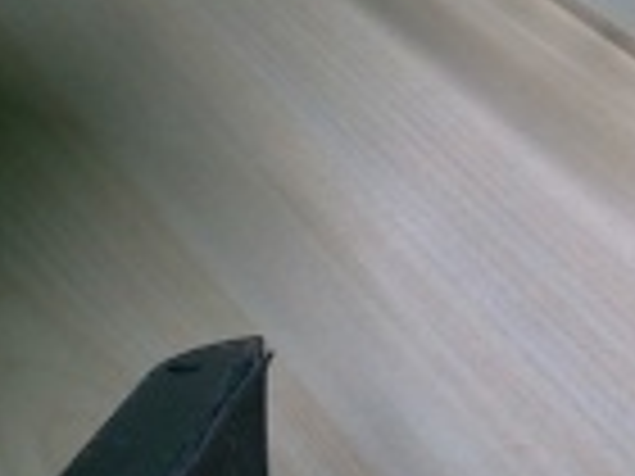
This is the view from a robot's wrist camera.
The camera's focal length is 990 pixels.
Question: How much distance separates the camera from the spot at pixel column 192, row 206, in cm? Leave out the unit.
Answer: 18.6

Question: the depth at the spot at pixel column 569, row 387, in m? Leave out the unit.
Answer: 0.153

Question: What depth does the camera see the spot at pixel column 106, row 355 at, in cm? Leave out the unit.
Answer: 16.8

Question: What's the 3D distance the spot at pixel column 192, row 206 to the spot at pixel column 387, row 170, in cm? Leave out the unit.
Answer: 3.6

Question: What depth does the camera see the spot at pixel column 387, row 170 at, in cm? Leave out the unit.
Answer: 18.6

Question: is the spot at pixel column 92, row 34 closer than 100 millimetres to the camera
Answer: No.

